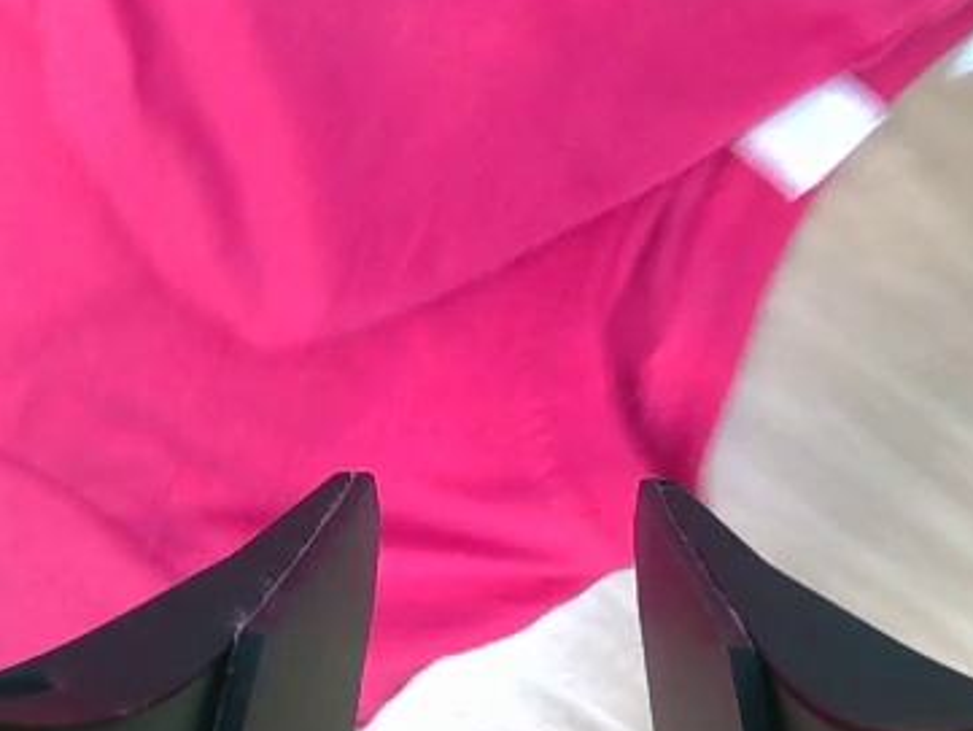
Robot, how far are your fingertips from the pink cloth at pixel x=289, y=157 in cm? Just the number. 14.6
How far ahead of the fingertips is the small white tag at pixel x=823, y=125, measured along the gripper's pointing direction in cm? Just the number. 13.5
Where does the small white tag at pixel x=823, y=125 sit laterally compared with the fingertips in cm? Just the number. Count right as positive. +7.8
